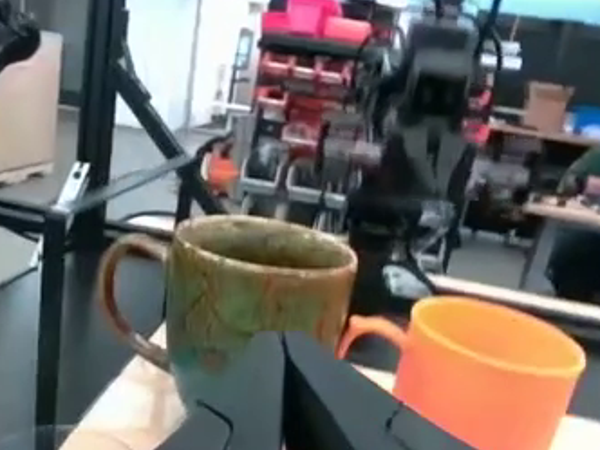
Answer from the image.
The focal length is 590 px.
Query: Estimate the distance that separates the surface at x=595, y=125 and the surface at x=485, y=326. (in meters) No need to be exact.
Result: 4.07 meters
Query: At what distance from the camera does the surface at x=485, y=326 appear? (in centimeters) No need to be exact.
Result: 36 centimeters
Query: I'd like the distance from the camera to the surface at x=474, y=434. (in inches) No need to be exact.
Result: 12 inches
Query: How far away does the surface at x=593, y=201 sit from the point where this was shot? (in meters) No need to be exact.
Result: 2.66 meters
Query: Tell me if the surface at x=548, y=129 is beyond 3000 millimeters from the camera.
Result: Yep
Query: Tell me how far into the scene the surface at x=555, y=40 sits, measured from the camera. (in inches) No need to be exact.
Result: 157 inches
